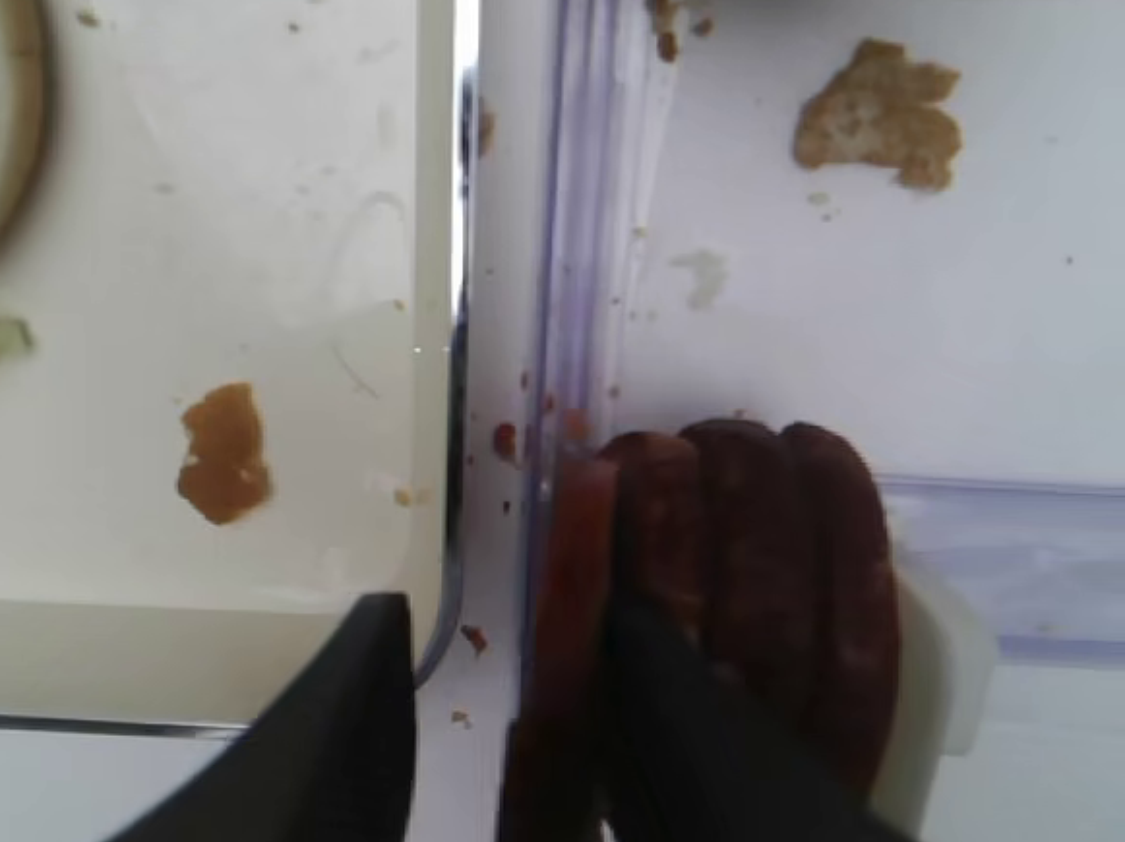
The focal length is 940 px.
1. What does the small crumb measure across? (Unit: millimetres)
14 mm.
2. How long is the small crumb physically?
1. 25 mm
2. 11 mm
1. 25 mm
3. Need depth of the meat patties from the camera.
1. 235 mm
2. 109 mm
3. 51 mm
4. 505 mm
2. 109 mm
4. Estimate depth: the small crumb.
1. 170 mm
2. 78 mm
1. 170 mm
